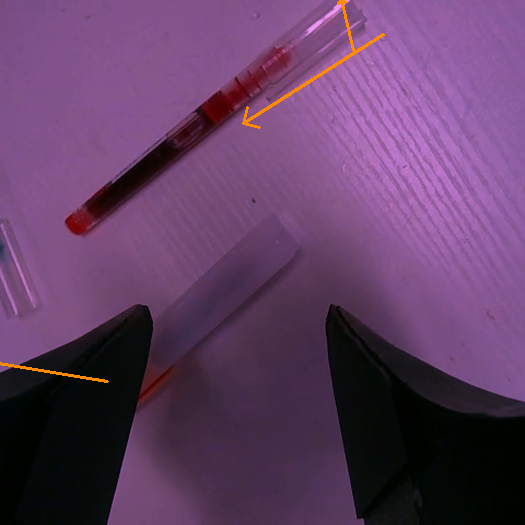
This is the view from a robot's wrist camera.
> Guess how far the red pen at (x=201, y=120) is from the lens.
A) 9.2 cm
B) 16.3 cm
B
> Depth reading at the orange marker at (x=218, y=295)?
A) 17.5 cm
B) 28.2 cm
A
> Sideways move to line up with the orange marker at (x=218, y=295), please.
0.9 cm to the left
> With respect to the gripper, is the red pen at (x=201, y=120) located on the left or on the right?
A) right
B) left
B
